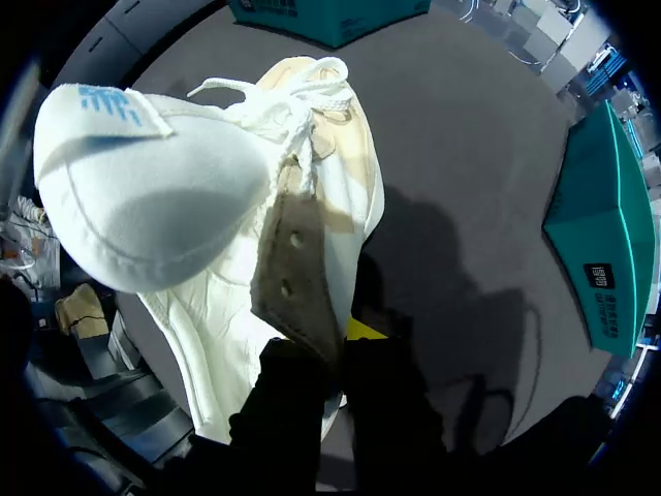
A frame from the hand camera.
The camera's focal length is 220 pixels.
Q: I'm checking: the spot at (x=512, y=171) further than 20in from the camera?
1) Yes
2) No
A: 2
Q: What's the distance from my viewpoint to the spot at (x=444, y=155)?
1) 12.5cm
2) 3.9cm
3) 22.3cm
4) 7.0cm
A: 3
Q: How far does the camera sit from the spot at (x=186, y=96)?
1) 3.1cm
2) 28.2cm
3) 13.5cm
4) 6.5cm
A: 2
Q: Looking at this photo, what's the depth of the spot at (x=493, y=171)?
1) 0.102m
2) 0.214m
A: 2
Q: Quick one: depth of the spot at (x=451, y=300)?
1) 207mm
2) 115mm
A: 1
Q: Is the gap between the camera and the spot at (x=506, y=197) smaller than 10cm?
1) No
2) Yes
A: 1
